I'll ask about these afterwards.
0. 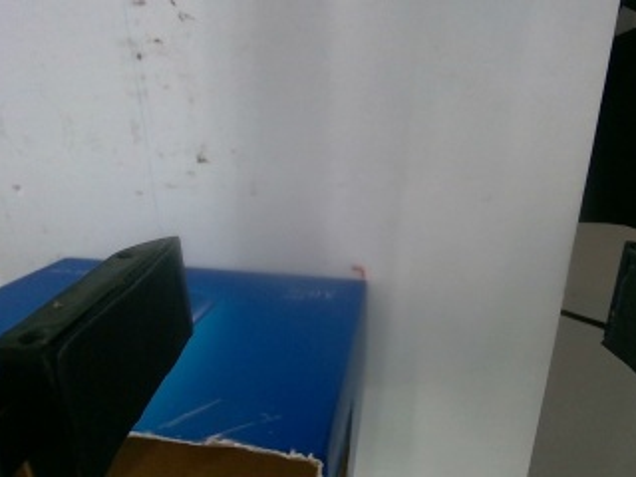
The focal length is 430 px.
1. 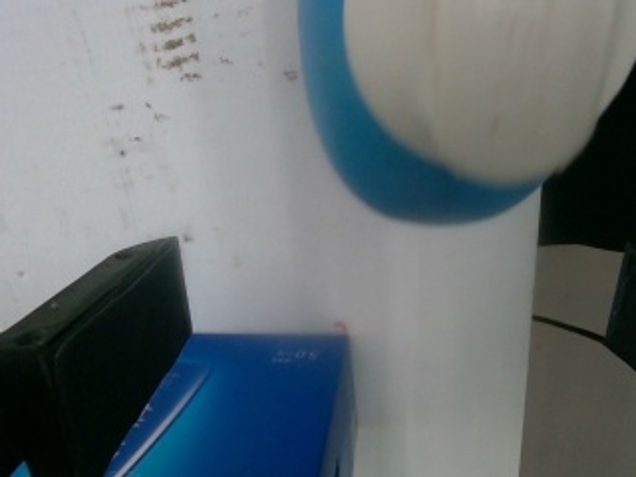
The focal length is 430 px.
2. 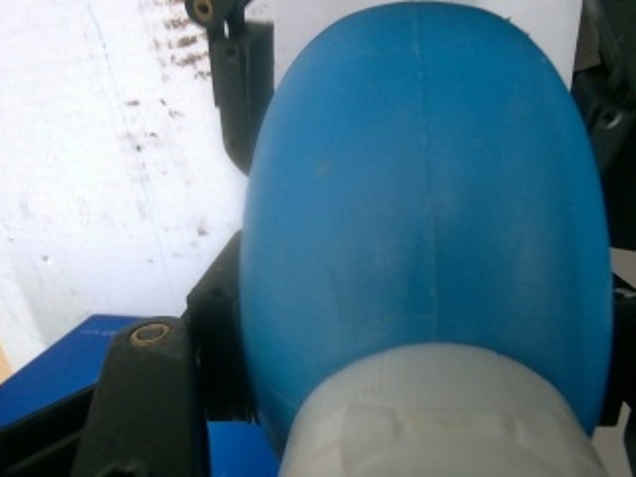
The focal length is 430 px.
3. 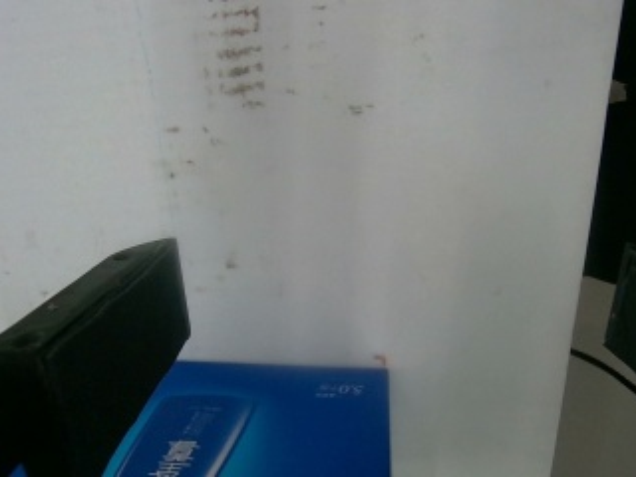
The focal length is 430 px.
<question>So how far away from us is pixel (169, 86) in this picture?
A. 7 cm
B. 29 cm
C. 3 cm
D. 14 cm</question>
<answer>B</answer>
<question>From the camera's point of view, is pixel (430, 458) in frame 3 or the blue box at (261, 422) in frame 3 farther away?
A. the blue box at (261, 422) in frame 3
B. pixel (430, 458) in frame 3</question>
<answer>B</answer>
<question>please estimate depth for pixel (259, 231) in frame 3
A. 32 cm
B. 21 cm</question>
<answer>A</answer>
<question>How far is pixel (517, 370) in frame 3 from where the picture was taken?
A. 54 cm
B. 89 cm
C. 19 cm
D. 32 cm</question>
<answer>D</answer>
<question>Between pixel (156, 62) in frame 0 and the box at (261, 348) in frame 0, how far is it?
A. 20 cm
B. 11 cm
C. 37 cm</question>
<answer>A</answer>
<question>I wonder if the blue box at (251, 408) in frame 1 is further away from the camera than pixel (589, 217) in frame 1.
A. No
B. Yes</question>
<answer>A</answer>
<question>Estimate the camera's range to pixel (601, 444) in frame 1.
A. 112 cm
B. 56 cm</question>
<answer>A</answer>
